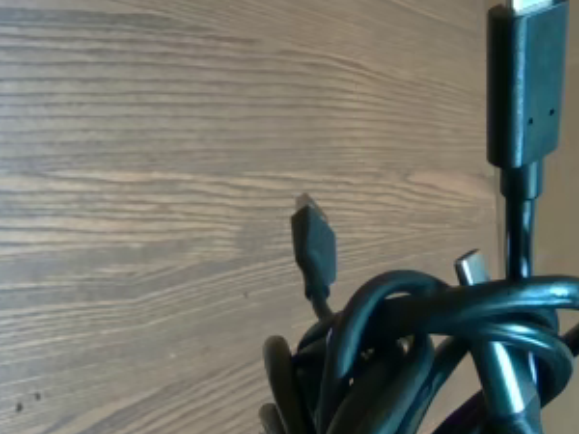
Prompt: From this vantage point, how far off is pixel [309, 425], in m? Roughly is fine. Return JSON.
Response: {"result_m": 0.10}

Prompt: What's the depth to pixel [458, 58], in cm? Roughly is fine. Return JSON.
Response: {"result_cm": 88}

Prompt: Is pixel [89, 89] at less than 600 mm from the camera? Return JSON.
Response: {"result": true}

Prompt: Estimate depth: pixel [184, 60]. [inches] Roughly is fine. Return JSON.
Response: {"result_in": 20}

